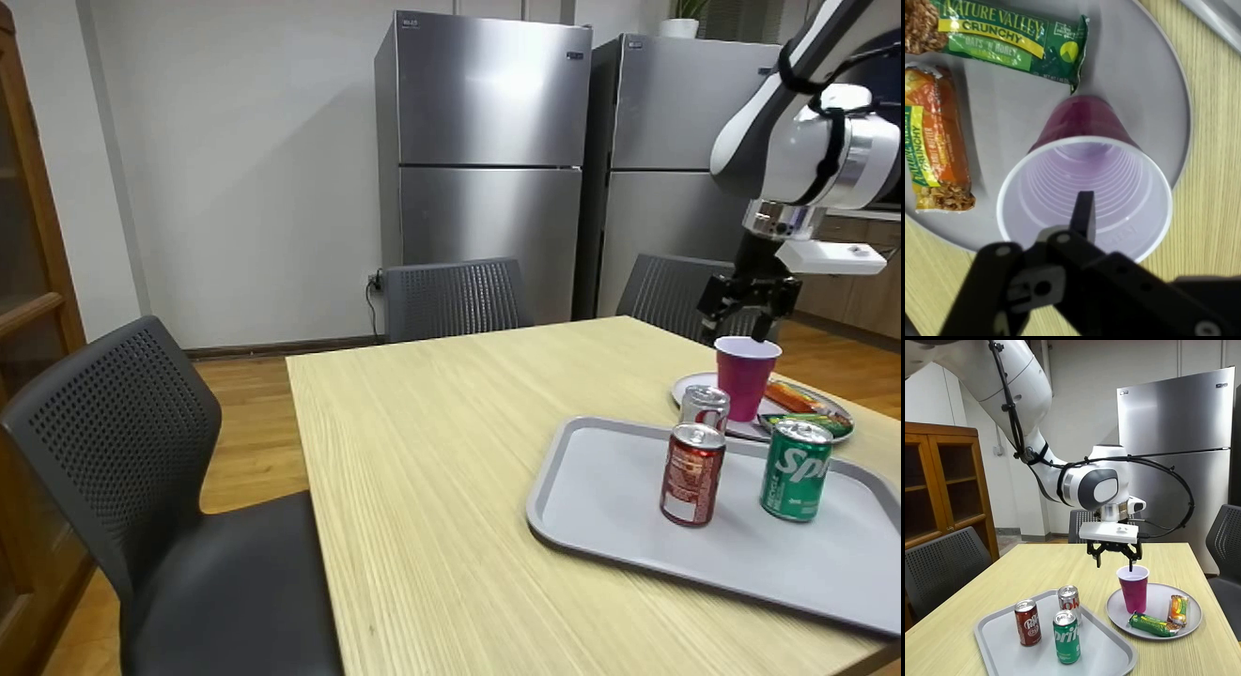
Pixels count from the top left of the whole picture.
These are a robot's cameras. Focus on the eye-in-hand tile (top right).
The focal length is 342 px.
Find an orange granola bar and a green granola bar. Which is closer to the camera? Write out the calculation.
Orange granola bar: at (933, 135), depth ~ 24.4 cm
Green granola bar: at (1003, 40), depth ~ 22.1 cm
Comparison: 22.1 < 24.4
Closer to the camera: green granola bar
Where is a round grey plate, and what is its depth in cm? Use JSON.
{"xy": [1008, 102], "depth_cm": 26.8}
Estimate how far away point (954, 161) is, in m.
0.26
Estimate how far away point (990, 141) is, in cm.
28.2
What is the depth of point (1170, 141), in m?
0.29
